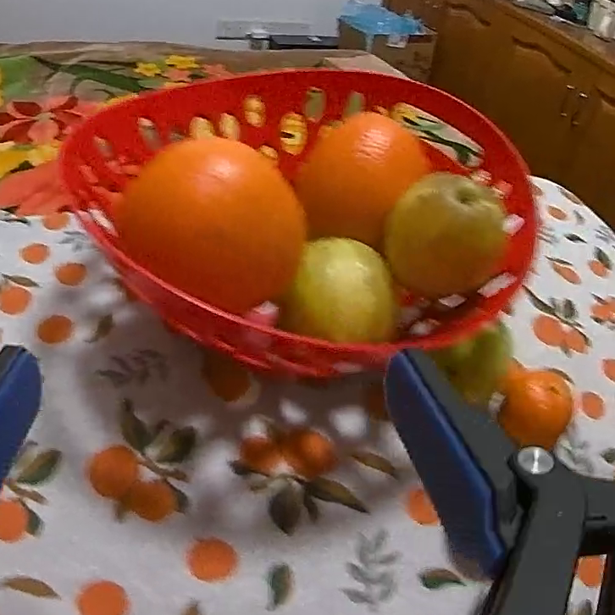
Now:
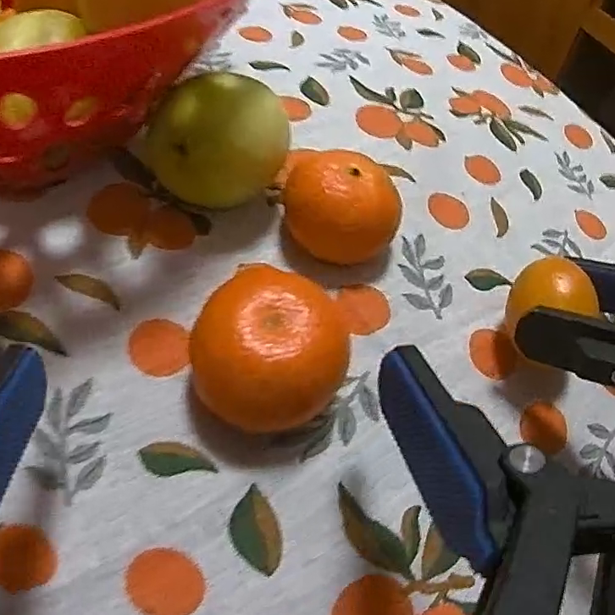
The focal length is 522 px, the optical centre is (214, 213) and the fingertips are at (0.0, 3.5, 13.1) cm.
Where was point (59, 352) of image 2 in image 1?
[362, 511]
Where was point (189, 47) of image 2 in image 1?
[482, 315]
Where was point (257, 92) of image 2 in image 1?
[503, 334]
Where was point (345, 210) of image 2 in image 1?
[546, 416]
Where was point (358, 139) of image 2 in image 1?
[535, 346]
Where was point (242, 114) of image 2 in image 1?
[495, 352]
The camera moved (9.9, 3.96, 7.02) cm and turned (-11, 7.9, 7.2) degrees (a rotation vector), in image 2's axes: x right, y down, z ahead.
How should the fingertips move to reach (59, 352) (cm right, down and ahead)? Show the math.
In image 1: (362, 511)
Lens distortion: too large to triangulate
Estimated depth ~ 15.7 cm
Right of the camera ~ -5.0 cm
Down from the camera ~ 4.4 cm
From the fingertips = (right, down, depth) - fingertips = (-5.0, 4.4, 15.7) - (0.0, 3.5, 13.1) = (-5.0, 0.9, 2.6) cm
Between the fingers? no
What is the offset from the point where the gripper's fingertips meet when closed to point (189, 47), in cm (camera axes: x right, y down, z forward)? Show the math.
In image 1: (482, 315)
Lens distortion: too large to triangulate
Estimated depth ~ 15.1 cm
Right of the camera ~ -0.8 cm
Down from the camera ~ -5.0 cm
From the fingertips = (right, down, depth) - fingertips = (-0.8, -5.0, 15.1) - (0.0, 3.5, 13.1) = (-0.8, -8.5, 2.0) cm
Between the fingers? no
